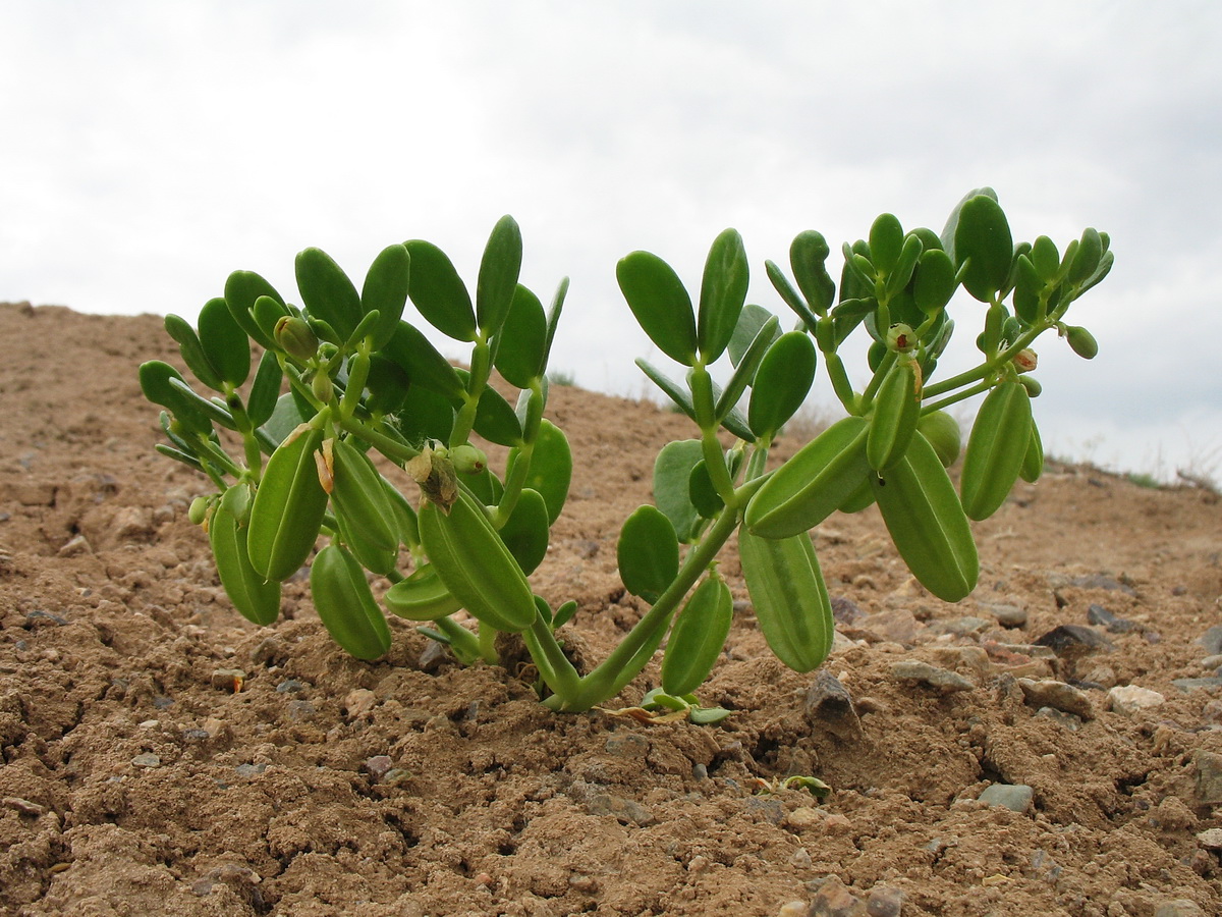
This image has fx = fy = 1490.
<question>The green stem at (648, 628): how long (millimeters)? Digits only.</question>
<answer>56</answer>
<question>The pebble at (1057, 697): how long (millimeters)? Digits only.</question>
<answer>17</answer>
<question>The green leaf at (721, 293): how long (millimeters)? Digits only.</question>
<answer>24</answer>
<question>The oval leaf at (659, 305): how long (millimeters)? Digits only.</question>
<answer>23</answer>
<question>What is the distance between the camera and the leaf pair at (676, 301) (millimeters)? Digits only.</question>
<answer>269</answer>
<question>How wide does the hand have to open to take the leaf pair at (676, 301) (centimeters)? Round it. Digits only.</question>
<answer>2</answer>
